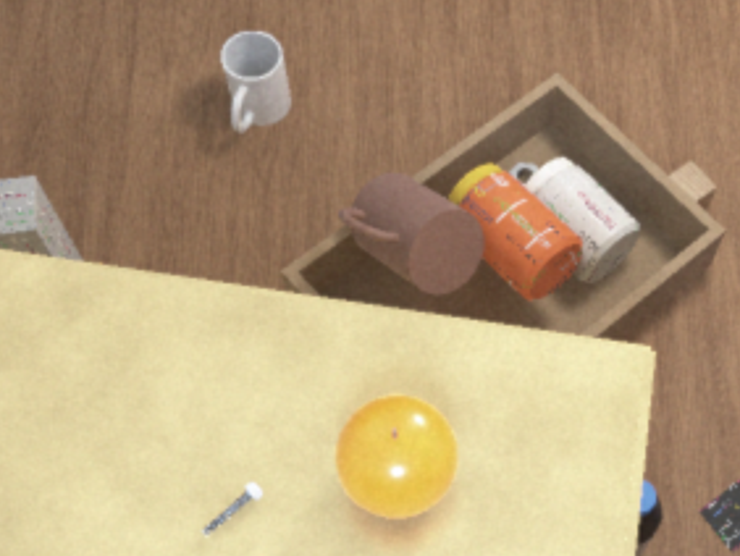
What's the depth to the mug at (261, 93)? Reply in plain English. Roughly 136 cm.
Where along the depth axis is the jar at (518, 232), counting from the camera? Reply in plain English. Approximately 117 cm.
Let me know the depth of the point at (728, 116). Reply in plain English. The point at (728, 116) sits about 139 cm away.
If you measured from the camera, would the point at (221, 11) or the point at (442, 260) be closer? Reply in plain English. The point at (442, 260) is closer to the camera.
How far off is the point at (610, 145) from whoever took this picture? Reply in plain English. About 131 cm from the camera.
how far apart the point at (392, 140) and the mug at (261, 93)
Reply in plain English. The distance is about 15 cm.
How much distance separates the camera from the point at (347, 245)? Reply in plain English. Roughly 127 cm from the viewpoint.
